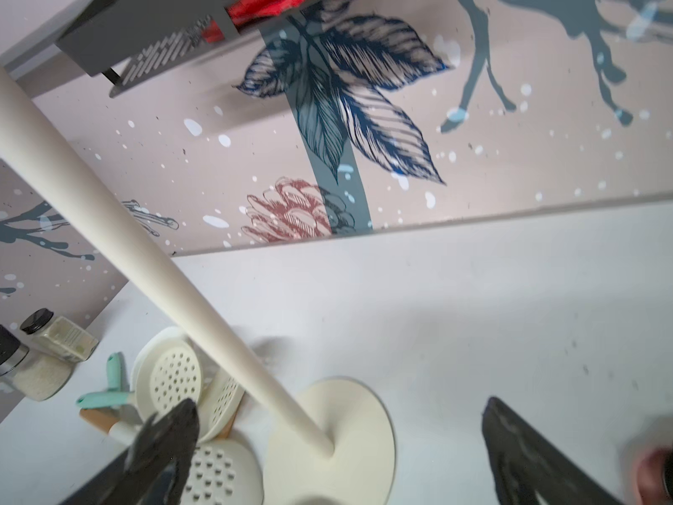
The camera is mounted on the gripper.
Query: Need depth of the point at [246, 27] from the camera.
a: 70.8 cm b: 42.7 cm c: 25.8 cm d: 117.3 cm
Result: c
Query: What's the z-distance of the point at [206, 309] from the camera?
a: 31.2 cm b: 4.1 cm c: 15.9 cm d: 8.1 cm
Result: c
Query: At what distance from the camera does the point at [133, 81] appear?
a: 62.5 cm b: 44.4 cm c: 31.5 cm
Result: c
Query: Which is at less depth: the point at [542, 113] or the point at [54, 259]?
a: the point at [542, 113] b: the point at [54, 259]
Result: a
Query: Camera distance of the point at [668, 248]?
a: 45.5 cm b: 64.0 cm c: 90.1 cm d: 32.3 cm
Result: d
